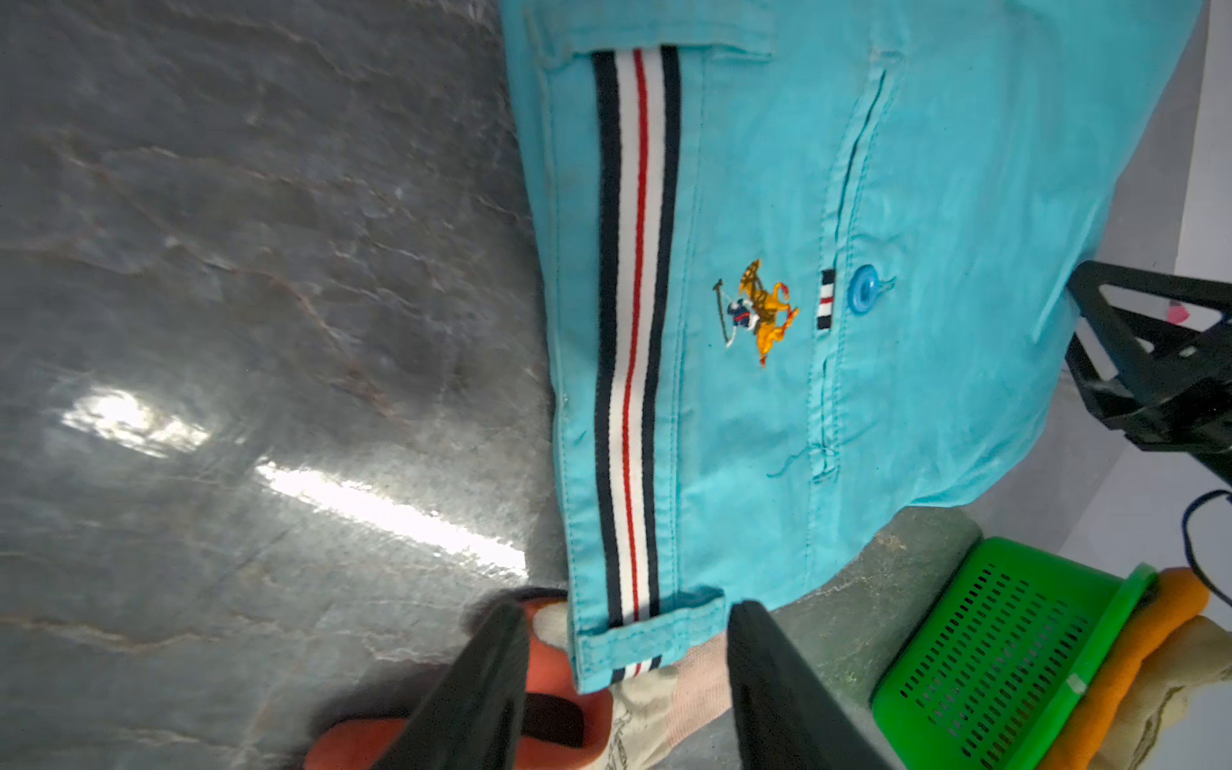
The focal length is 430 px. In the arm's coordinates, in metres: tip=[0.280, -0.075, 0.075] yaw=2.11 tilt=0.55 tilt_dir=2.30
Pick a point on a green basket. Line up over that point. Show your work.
Green basket: pixel (977, 696)
Where the gripper would land: (527, 487)
Offset right in the picture ≈ 0.311 m
Offset up in the picture ≈ -0.250 m
Picture right, in the arm's axes = (cos(yaw), sin(yaw)) = (cos(2.11), sin(2.11)) = (-0.513, 0.858)
Picture up, in the arm's axes = (-sin(yaw), cos(yaw)) = (-0.858, -0.513)
Move = offset right × picture right + offset up × picture up = 0.311 × (-0.513, 0.858) + (-0.250) × (-0.858, -0.513) = (0.055, 0.395) m
Goal = tip + move = (0.280, -0.075) + (0.055, 0.395) = (0.335, 0.320) m
Length of the move = √(0.055² + 0.395²) = 0.399 m
Already lined up (within 0.02 m)? 0.399 ≥ 0.02, so no
